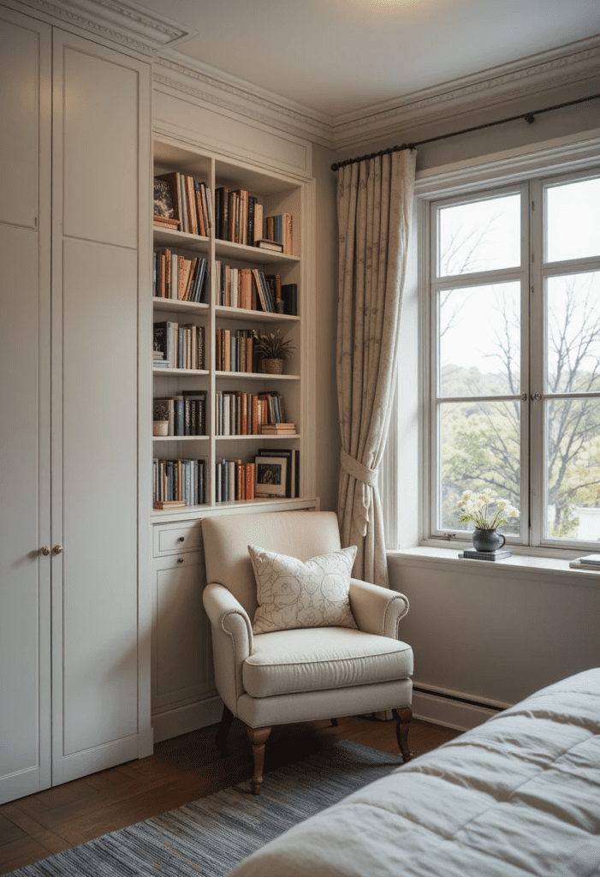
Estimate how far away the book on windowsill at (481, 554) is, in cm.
351.6
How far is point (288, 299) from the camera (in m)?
4.055
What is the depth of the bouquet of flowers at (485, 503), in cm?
363.3
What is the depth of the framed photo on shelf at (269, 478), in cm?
401.6
